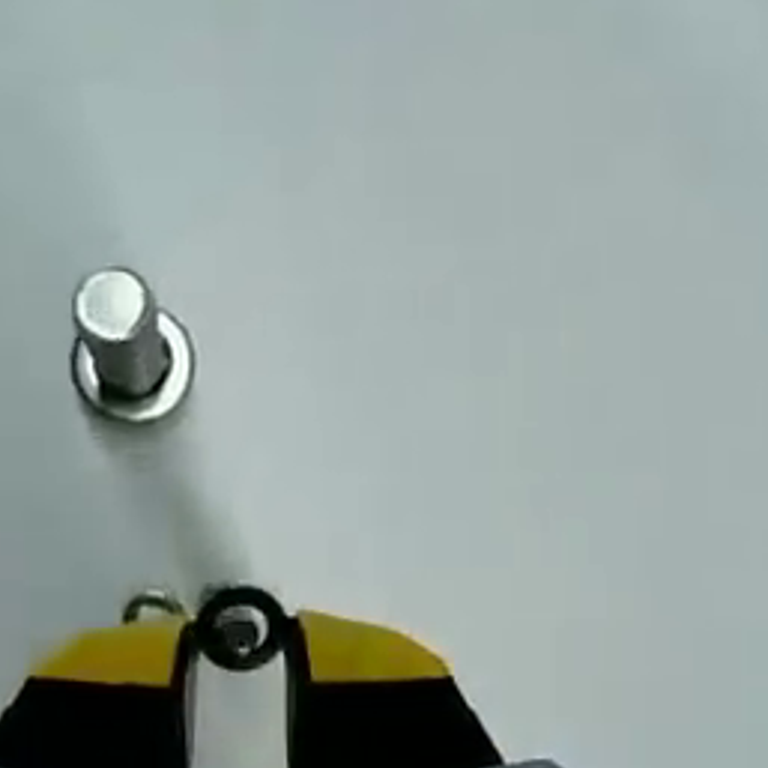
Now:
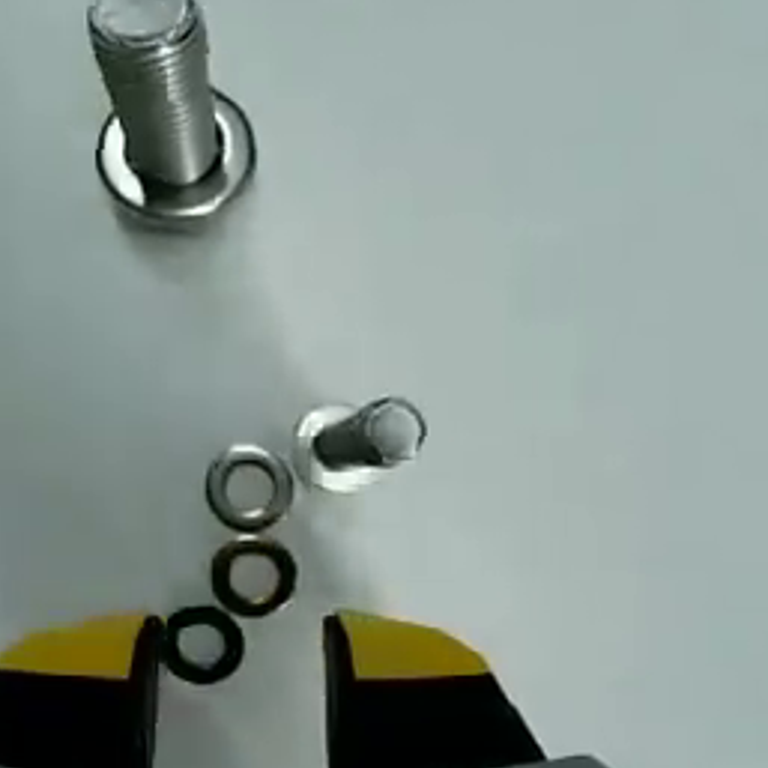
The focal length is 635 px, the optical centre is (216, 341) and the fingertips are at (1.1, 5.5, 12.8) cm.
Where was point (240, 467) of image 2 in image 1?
[157, 609]
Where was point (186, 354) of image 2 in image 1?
[127, 524]
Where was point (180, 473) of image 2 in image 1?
[112, 606]
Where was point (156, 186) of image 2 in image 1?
[114, 392]
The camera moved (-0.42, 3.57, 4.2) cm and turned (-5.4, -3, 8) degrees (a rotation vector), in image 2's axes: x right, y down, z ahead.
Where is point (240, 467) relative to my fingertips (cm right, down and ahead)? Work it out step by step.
Match in image 1: (157, 609)
Lens distortion: too large to triangulate
Depth ≈ 14.0 cm
Right of the camera = (x - centre x) × depth / focal length = (240 - 216) × 14.0 / 635 = 0.5 cm
Down from the camera = (y - centre y) × depth / focal length = (467 - 341) × 14.0 / 635 = 2.8 cm
Offset = (right, down, depth) - fingertips = (0.5, 2.8, 14.0) - (1.1, 5.5, 12.8) = (-0.6, -2.7, 1.2) cm
Would closing now pinch that exact spot? no
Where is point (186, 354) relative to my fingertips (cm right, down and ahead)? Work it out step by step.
Match in image 1: (127, 524)
Lens distortion: small
With the camera's turn undone = (127, 524) rotated by (5.4, 3, -8) degrees = (184, 468)
Parallax in y = 468 - 354 = 114 px
Pixels from centre = 468 - 341 = 127 px
Depth = (focal length × move down - pixels from centre × move ahead) / parallax = (635 × 3.57 - 127 × 4.2) / 114 = (2266.95 - 533.4) / 114 = 1733.55 / 114 = 15.2 cm
Right of the camera = (x - centre x) × depth / focal length = (186 - 216) × 15.2 / 635 = -0.7 cm
Down from the camera = (y - centre y) × depth / focal length = (354 - 341) × 15.2 / 635 = 0.3 cm
Offset = (right, down, depth) - fingertips = (-0.7, 0.3, 15.2) - (1.1, 5.5, 12.8) = (-1.8, -5.2, 2.4) cm
Would closing now pinch that exact spot? no
